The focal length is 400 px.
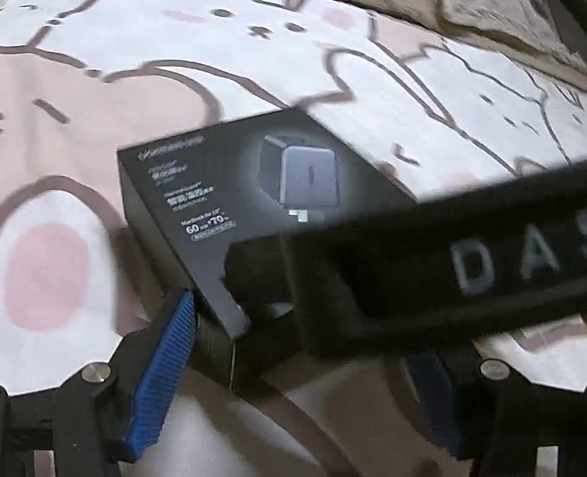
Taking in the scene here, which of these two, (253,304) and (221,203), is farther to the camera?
(221,203)

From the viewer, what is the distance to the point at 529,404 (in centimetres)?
6.7

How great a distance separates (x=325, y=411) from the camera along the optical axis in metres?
0.15

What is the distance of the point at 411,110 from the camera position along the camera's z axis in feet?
1.14

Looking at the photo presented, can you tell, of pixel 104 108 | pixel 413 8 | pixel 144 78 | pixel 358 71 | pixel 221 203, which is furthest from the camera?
pixel 413 8

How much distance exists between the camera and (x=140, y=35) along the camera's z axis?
308 mm

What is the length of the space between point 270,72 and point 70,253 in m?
0.24

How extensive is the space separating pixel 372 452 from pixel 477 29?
0.77 m

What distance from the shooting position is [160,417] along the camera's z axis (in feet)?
0.28

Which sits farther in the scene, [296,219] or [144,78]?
[144,78]

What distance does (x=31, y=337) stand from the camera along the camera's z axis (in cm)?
13.1

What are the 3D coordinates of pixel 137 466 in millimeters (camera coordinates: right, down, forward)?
(-53, 80, 113)

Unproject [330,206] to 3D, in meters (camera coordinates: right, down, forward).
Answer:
(0.015, -0.013, 0.156)

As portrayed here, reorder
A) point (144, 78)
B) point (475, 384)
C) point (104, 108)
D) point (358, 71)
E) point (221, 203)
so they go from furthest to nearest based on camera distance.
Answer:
point (358, 71) → point (144, 78) → point (104, 108) → point (221, 203) → point (475, 384)

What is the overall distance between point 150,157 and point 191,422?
0.342 feet

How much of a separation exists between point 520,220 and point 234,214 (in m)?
0.11

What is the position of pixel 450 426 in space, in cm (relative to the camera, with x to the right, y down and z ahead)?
(3.3, 4.0, 7.3)

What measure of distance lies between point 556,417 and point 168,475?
0.12 m

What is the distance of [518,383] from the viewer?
0.07m

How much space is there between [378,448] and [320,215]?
0.10 meters

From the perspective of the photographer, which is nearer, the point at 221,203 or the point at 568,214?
the point at 568,214

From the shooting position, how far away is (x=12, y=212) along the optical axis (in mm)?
164

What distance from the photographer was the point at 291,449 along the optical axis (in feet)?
0.44
